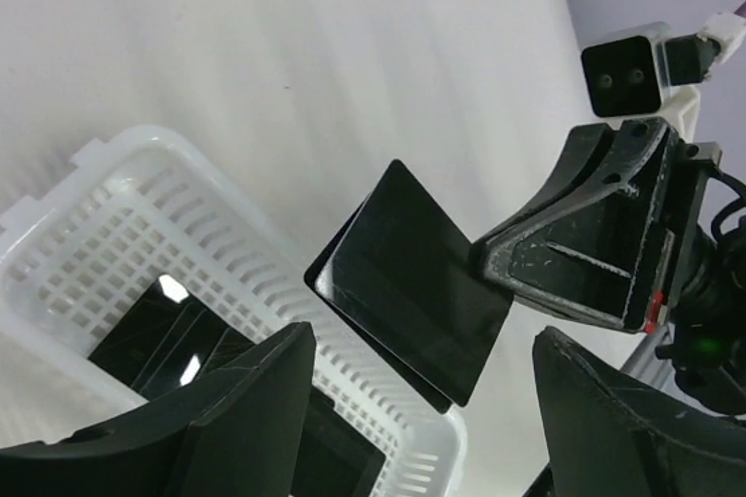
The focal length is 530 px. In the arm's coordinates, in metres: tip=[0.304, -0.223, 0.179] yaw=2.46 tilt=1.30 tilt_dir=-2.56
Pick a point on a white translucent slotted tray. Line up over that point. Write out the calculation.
White translucent slotted tray: at (145, 210)
Spot straight below the gripper: (179, 376)
Offset right in the image ≈ -0.028 m
Offset up in the image ≈ 0.078 m
Image right, in the arm's axes = (cos(yaw), sin(yaw)) = (cos(2.46), sin(2.46)) = (-0.777, 0.630)
Image up, in the arm's axes = (-sin(yaw), cos(yaw)) = (-0.630, -0.777)
Move = offset right × image right + offset up × image up = -0.028 × (-0.777, 0.630) + 0.078 × (-0.630, -0.777) = (-0.027, -0.078) m
Target = tip + move = (0.304, -0.223) + (-0.027, -0.078) = (0.277, -0.301) m
Length of the move = √((-0.027)² + (-0.078)²) = 0.083 m
Lined up before the move (within 0.02 m)? 0.083 ≥ 0.02, so no
